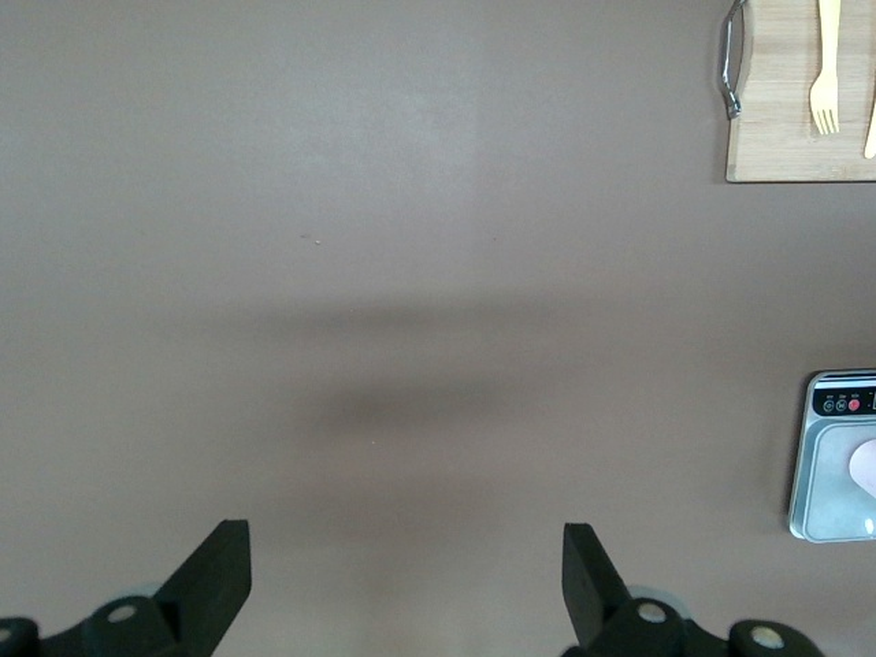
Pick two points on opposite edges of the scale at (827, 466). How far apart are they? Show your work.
Physical size ≈ 19.6 cm
Opposite edges: (832, 371), (832, 541)
Apparent size = 541 - 371 = 170 px
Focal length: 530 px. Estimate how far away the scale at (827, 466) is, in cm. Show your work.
Depth = focal length × physical size / apparent size = 530 × 19.6 / 170 = 61.1 cm
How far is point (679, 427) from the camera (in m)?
0.588
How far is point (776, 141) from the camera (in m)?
0.518
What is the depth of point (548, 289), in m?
0.542
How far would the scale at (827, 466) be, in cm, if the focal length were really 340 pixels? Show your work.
Depth = focal length × physical size / apparent size = 340 × 19.6 / 170 = 39.2 cm
